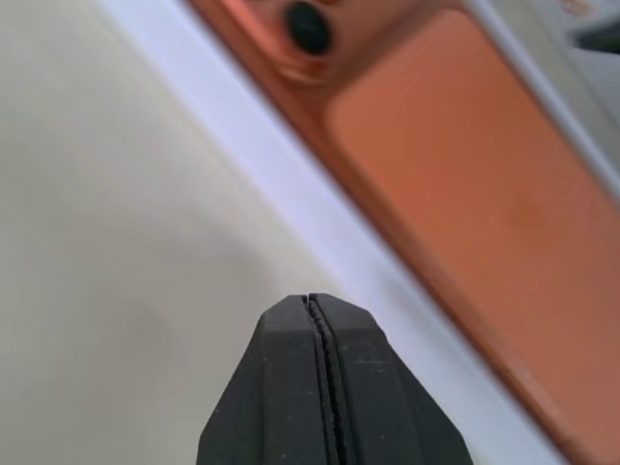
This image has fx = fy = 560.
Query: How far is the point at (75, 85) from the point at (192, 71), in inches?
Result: 1.0
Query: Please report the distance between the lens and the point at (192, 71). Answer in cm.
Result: 12.2
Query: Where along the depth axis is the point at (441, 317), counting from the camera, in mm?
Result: 120
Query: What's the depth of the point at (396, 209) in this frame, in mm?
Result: 120
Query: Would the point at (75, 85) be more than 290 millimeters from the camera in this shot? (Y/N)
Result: N.
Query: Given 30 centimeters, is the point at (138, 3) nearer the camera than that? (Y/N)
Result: Y.
